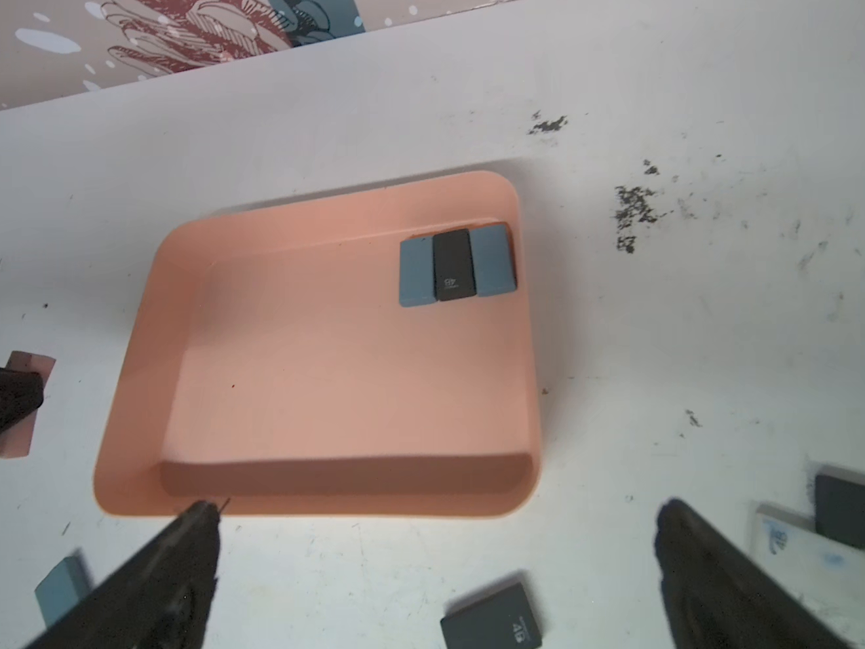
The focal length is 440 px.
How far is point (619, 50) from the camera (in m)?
0.35
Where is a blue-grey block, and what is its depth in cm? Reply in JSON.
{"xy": [491, 239], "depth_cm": 29.7}
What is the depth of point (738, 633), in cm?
7.0
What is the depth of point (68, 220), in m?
0.44
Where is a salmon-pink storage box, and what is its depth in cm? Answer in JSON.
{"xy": [303, 398], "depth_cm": 29.7}
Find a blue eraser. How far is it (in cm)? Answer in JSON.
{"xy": [63, 589], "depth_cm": 27.8}
